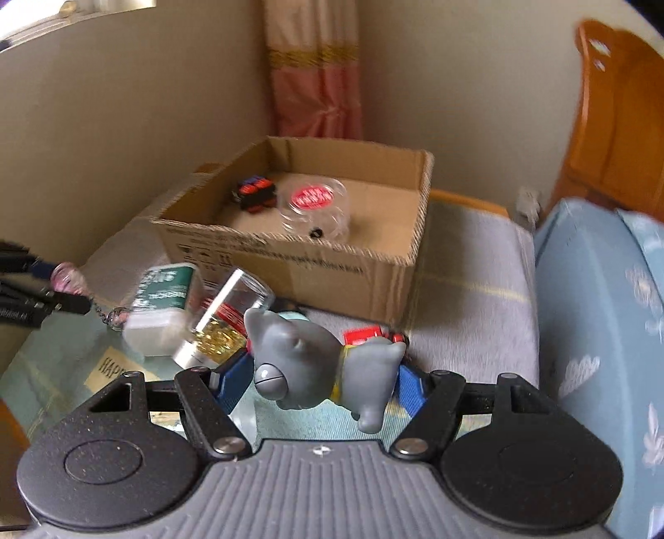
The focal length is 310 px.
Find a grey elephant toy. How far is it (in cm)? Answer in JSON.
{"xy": [305, 367], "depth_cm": 11.6}
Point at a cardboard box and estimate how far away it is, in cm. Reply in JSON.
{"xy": [363, 277], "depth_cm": 23.5}
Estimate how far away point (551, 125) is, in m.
0.708
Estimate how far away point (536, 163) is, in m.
0.827
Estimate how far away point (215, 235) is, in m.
0.257
